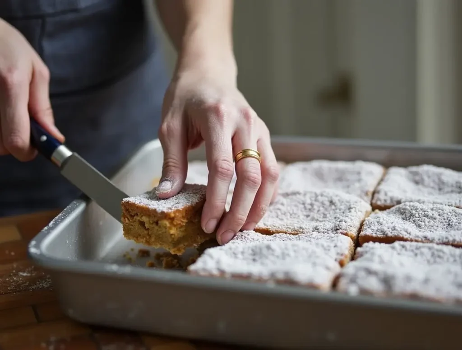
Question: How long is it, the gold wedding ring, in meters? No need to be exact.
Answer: 0.02m.

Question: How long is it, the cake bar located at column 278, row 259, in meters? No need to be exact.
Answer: 0.10m.

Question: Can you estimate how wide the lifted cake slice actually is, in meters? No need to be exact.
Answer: It measures about 0.06m.

